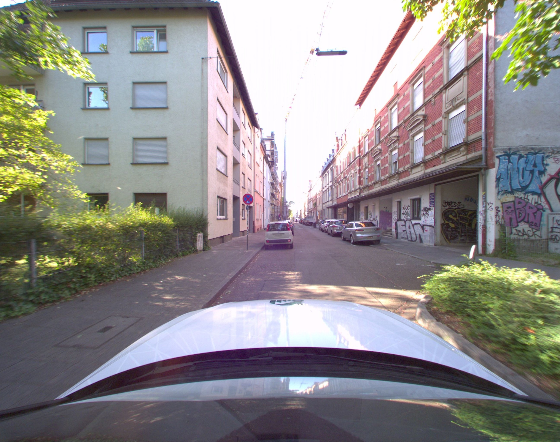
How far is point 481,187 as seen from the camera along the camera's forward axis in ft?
28.3

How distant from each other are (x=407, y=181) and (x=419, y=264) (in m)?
6.21

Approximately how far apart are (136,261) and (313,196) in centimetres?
6728

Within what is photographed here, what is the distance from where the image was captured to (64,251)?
3.95 metres

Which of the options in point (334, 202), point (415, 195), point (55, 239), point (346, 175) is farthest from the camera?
point (334, 202)

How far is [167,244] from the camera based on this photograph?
733 centimetres

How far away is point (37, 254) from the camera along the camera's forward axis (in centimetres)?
349

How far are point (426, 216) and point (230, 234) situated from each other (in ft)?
40.3

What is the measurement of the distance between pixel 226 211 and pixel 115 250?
878 cm

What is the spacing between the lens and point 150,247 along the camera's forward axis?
6.36 m

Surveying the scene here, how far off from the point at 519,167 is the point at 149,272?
1339cm

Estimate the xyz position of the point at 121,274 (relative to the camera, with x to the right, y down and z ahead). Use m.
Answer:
(-3.99, 1.34, 5.16)

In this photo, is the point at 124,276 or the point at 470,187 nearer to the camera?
the point at 124,276

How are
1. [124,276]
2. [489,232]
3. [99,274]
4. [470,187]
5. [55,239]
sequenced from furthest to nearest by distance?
1. [470,187]
2. [489,232]
3. [124,276]
4. [99,274]
5. [55,239]

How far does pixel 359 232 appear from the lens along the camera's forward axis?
12857 mm

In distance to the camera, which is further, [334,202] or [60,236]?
[334,202]

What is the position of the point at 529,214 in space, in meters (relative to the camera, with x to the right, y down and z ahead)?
(9.41, -0.20, 8.04)

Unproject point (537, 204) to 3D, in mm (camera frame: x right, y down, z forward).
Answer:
(9750, -597, 8051)

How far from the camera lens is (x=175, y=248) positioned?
25.7ft

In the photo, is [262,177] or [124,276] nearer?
[124,276]

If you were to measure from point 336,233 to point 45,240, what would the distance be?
736 inches

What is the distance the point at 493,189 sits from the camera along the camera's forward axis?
818cm

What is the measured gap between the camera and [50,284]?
12.3 ft
